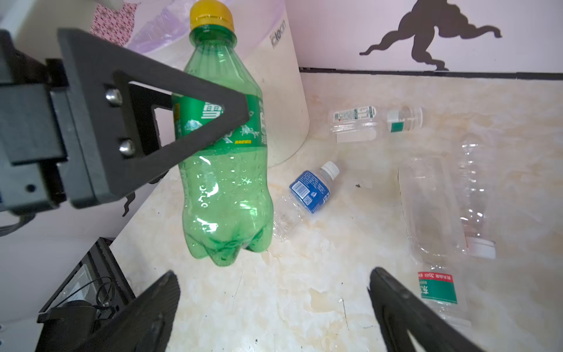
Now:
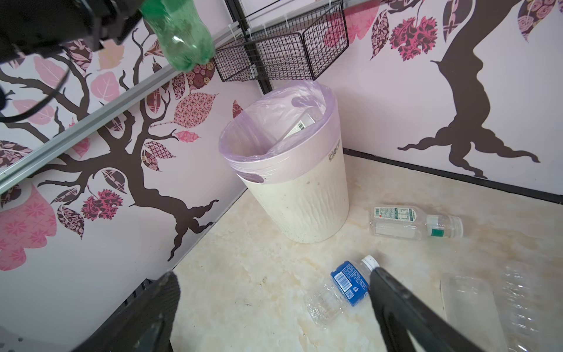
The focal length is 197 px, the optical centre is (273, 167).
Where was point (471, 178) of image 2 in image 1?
[432, 73]
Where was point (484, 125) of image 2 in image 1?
[449, 1]
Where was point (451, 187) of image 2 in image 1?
[413, 84]
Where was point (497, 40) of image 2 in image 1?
out of view
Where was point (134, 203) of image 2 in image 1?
hidden
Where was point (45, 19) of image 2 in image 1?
moved
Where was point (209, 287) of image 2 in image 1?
[168, 230]
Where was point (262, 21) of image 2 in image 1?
out of view
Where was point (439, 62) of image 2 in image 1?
out of view
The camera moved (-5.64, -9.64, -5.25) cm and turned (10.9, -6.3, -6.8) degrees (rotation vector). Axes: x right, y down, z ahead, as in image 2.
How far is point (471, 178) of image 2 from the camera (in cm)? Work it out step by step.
Match in image 1: (432, 73)
Lens distortion: small, but non-square pixels can throw off triangulation
Depth ≈ 48.5 cm
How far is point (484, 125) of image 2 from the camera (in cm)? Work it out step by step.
Match in image 1: (449, 1)
Lens distortion: small, but non-square pixels can throw off triangulation
Depth ≈ 42.8 cm
